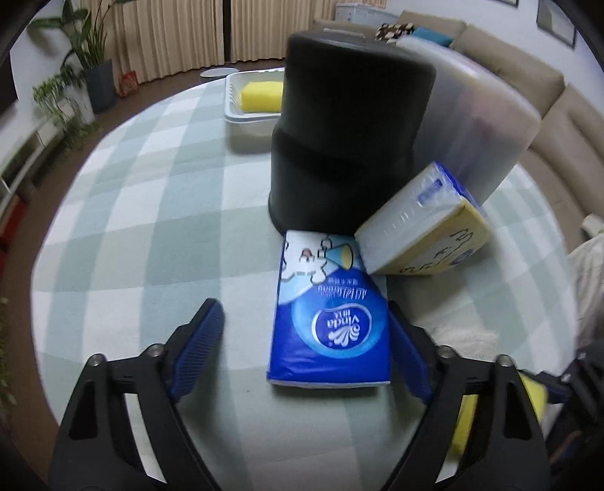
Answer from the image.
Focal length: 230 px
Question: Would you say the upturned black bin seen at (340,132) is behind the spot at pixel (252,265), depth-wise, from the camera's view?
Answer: no

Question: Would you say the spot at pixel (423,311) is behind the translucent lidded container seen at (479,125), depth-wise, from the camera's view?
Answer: yes

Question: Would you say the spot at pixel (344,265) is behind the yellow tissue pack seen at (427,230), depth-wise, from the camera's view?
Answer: yes

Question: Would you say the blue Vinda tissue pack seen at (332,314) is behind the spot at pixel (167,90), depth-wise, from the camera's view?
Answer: no

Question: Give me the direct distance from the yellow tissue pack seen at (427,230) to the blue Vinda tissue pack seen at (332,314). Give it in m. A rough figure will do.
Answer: 0.05 meters

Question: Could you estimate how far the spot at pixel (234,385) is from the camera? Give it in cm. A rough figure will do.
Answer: 10 centimeters

